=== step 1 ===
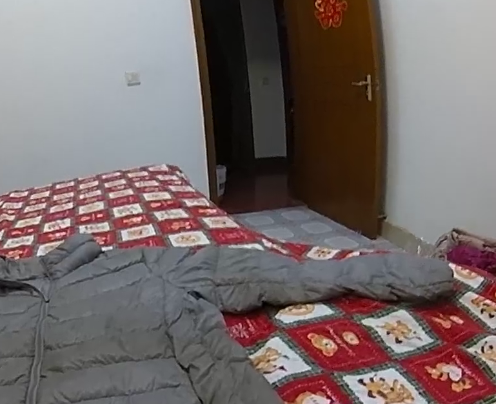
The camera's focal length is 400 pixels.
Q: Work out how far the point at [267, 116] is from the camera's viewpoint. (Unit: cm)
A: 464.1 centimeters
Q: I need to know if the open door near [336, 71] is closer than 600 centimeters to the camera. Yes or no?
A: yes
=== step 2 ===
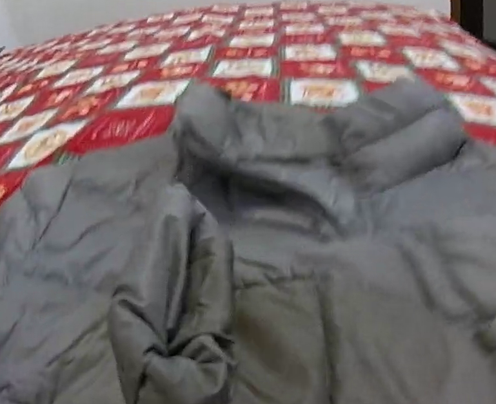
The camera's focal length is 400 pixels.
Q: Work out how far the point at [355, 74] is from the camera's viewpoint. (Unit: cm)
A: 47.3 centimeters
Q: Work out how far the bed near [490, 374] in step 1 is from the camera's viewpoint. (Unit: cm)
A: 35.2 centimeters
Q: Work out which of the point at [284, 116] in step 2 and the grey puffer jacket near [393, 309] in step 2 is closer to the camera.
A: the grey puffer jacket near [393, 309] in step 2
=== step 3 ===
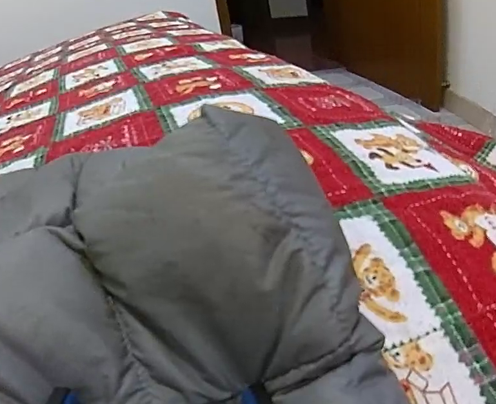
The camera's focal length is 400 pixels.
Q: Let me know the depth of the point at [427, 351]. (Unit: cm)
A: 12.7 centimeters
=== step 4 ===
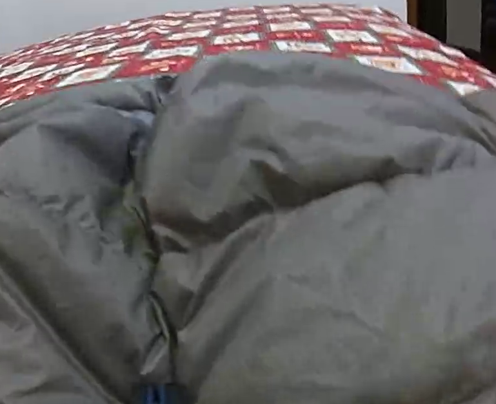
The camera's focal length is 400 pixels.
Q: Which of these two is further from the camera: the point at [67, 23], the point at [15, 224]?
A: the point at [67, 23]
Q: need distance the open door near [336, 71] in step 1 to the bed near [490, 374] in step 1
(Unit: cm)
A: 247.0 centimeters
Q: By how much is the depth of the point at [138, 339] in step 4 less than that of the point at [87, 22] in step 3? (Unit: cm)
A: 167.6 centimeters
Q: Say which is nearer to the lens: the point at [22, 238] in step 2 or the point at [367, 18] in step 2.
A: the point at [22, 238] in step 2
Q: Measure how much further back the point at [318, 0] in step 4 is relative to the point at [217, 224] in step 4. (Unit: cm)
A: 182.1 centimeters
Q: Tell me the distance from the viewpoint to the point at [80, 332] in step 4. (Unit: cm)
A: 10.1 centimeters
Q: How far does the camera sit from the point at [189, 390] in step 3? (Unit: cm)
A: 10.5 centimeters
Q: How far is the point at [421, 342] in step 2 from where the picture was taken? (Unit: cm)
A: 14.2 centimeters
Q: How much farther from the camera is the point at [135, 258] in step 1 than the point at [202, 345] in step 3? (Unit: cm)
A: 52.2 centimeters
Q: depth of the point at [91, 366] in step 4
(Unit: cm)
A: 9.9 centimeters
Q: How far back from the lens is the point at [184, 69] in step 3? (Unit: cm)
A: 43.4 centimeters
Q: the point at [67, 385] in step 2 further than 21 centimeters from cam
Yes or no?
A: no
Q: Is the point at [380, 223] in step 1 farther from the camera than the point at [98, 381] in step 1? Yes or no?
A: yes
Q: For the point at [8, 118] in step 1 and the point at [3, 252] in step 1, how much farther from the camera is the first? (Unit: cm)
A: 139.5 centimeters
